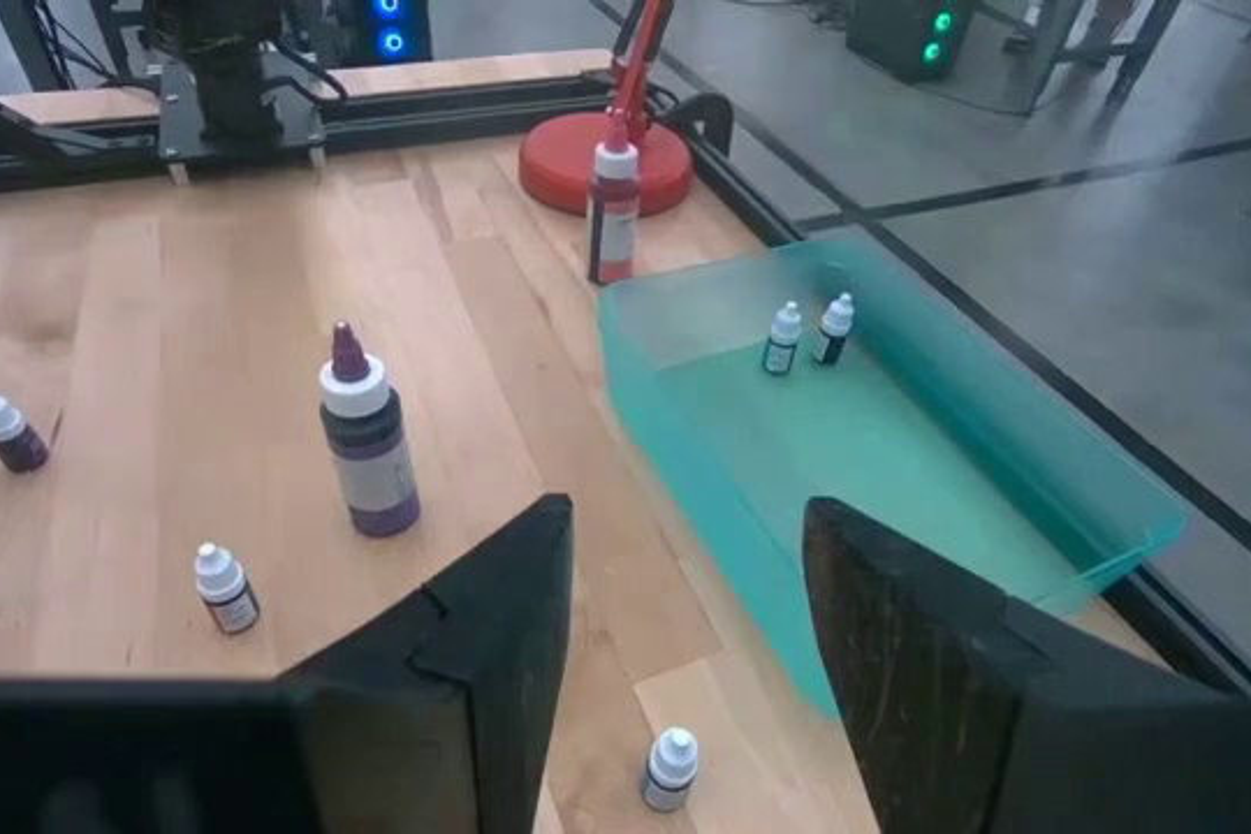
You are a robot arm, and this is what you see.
camera range to the purple-capped bottle - 13 inches
